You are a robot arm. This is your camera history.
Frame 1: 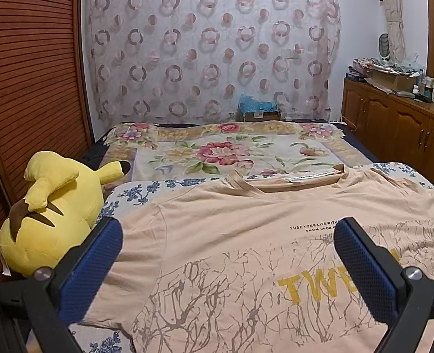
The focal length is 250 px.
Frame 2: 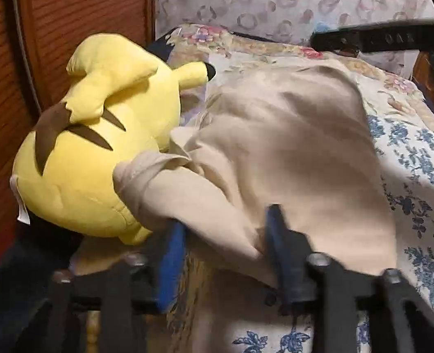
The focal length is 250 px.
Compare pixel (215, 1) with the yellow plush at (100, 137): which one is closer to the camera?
The yellow plush at (100, 137).
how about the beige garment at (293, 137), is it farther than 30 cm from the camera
No.
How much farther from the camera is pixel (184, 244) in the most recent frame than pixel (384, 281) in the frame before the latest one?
3.9 cm.
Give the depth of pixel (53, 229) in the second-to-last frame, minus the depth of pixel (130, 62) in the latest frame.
10.8 cm.
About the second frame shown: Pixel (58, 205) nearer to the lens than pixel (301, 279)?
No.
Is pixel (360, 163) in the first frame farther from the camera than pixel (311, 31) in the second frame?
No.
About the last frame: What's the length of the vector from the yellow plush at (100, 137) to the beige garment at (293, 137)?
About 26.7 cm.
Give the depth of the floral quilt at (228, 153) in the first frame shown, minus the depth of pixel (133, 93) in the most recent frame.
83.6 cm.
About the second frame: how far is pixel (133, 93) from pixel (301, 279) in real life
About 40.7 cm.
